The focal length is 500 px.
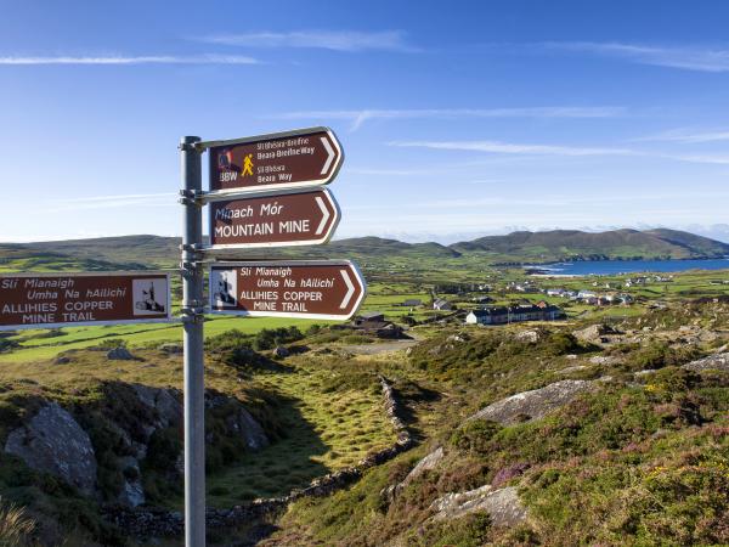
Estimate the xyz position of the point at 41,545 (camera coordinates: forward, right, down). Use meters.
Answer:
(9.29, -5.94, 5.00)

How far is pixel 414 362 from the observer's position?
51.0 meters

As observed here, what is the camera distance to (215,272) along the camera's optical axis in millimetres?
4949

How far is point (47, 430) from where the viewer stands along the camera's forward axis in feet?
57.3

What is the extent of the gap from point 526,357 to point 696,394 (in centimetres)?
2632

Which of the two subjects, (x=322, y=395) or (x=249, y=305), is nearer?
(x=249, y=305)

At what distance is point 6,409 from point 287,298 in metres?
17.6

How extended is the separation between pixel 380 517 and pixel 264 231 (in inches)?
455

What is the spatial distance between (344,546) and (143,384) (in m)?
17.0

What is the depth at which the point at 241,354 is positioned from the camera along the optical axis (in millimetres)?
52469

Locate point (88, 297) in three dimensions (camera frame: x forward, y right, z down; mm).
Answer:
(4816, -2640, 226)

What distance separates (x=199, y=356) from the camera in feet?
15.0

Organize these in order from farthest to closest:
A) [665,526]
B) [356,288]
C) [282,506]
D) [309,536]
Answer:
[282,506] → [309,536] → [665,526] → [356,288]

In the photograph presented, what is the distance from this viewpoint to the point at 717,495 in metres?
7.59

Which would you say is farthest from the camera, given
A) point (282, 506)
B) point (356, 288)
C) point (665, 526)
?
point (282, 506)

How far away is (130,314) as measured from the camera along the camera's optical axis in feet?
16.2

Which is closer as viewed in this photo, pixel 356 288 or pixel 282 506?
pixel 356 288

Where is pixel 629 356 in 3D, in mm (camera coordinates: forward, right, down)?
(22234, 11704, 3669)

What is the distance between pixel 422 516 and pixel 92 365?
30489 millimetres

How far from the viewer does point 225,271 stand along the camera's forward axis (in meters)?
4.94

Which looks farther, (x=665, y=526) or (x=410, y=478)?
(x=410, y=478)

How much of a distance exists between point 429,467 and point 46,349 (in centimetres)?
6465

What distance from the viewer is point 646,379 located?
647 inches
